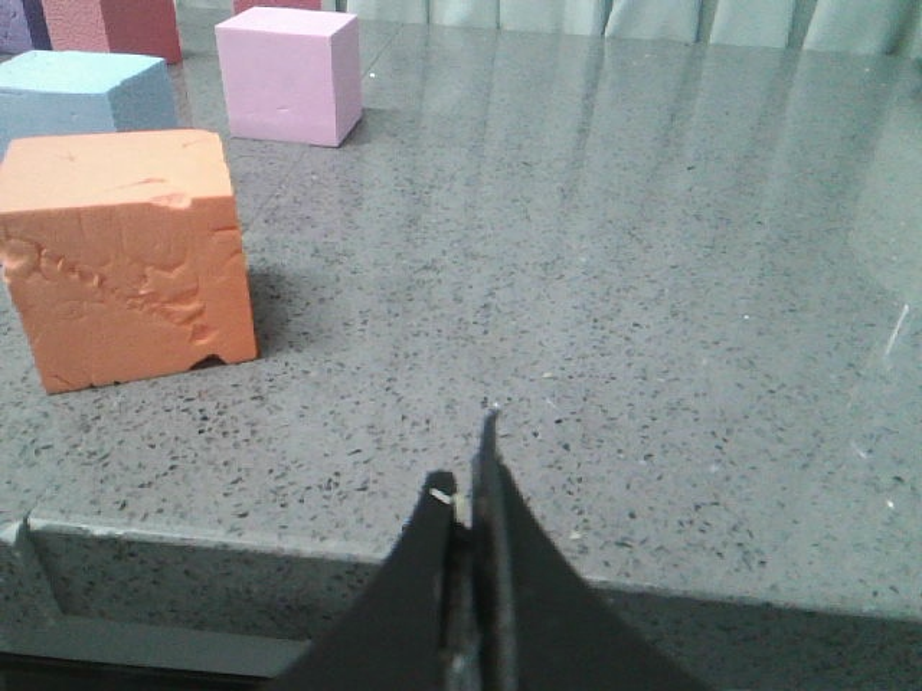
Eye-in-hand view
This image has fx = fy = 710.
<question>Give the two-axis move, ignoring depth, that centers the gripper on the orange cube at pixel (x=127, y=255). Answer in cm.</question>
<answer>9.7 cm left; 1.9 cm up</answer>
<question>how far till the fingertips are even with the orange cube at pixel (x=127, y=255)
Answer in cm.</question>
<answer>9.9 cm</answer>
